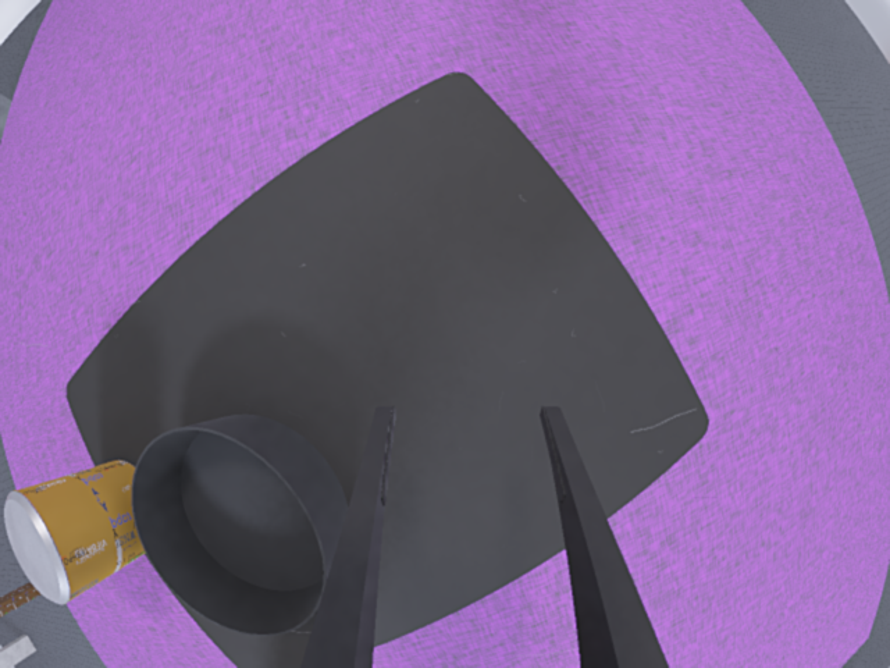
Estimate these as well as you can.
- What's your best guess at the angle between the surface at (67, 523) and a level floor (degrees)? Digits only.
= 90
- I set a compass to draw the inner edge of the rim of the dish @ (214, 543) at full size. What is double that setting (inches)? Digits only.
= 4.9
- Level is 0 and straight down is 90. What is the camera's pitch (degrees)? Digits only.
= 87
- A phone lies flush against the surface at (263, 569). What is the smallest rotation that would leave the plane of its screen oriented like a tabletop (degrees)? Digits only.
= 0
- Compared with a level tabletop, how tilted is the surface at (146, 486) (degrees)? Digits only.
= 89
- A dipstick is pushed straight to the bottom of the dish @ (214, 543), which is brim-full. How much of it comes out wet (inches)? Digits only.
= 2.0
